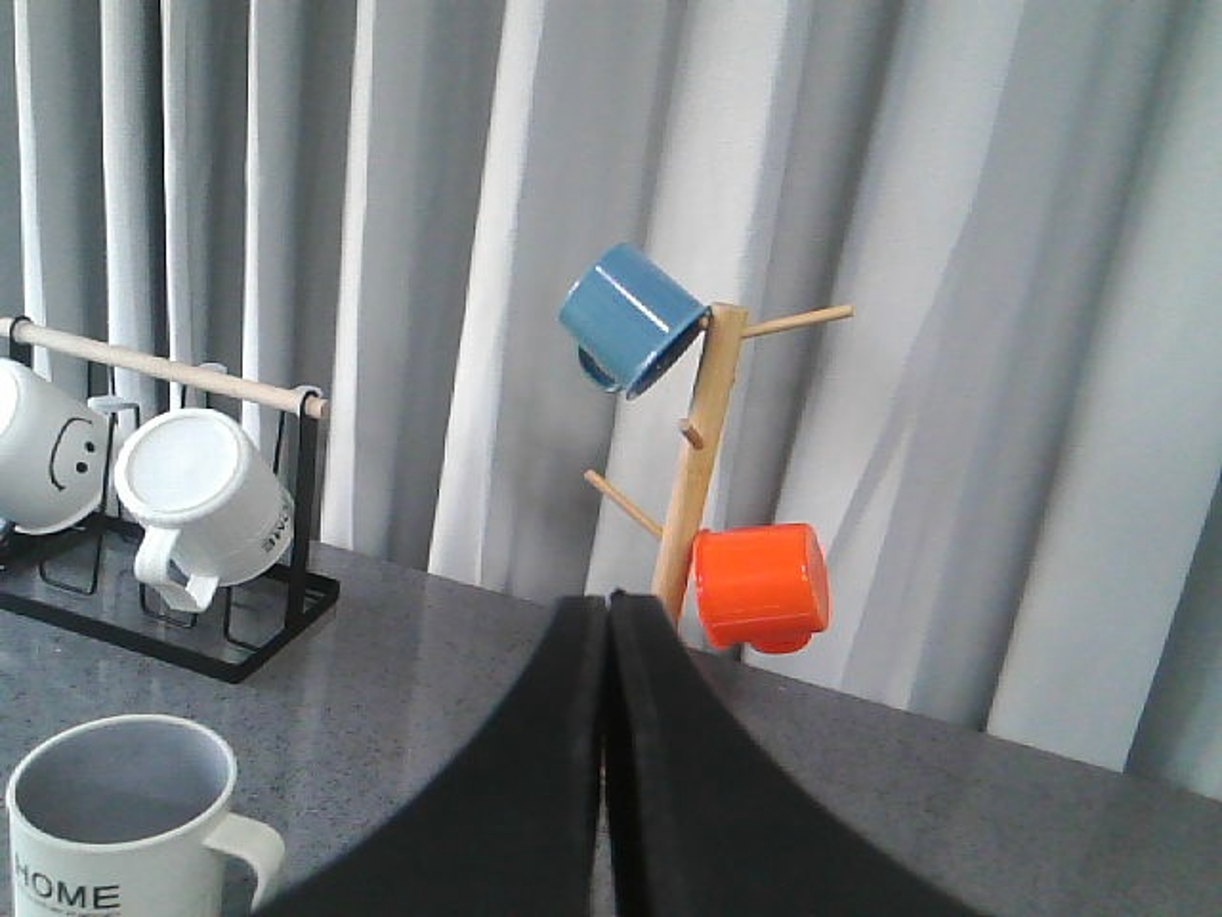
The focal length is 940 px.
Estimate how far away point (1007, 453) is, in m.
0.66
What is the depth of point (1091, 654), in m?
0.65
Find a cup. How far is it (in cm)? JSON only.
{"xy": [210, 505], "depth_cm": 54.3}
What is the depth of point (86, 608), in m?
0.65
